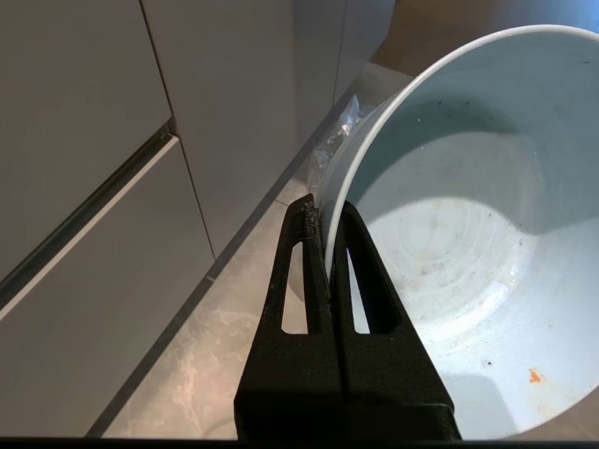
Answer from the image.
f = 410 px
Q1. Checking: how far is the spot at (x=120, y=26) from my camera right now in millimetres? No need to be exact. Just the number.
A1. 339

Q2. Checking: how far is the spot at (x=16, y=224) from my camera right now in millimetres? No need to be exact. Just the number.
A2. 328

Q3. Checking: how far is the spot at (x=123, y=363) from my camera right now in millimetres? No need to be exact. Just the number.
A3. 589

Q4. Checking: how far is the spot at (x=28, y=424) from my camera right now in millimetres? No need to be exact. Just the number.
A4. 438

Q5. Checking: how far is the spot at (x=194, y=62) from my camera right now in millimetres? No need to be exact. Just the number.
A5. 446

Q6. Checking: how far is the spot at (x=104, y=138) from my camera right now in millimetres? No need to be exact. Just the number.
A6. 377

Q7. Depth of the spot at (x=51, y=229) from the viewer in millimetres? No need to be exact. Just the number.
A7. 363

Q8. How far does the spot at (x=120, y=26) sit from the spot at (x=123, y=363) in millimetres? No need to be exact. Just the number.
A8. 464

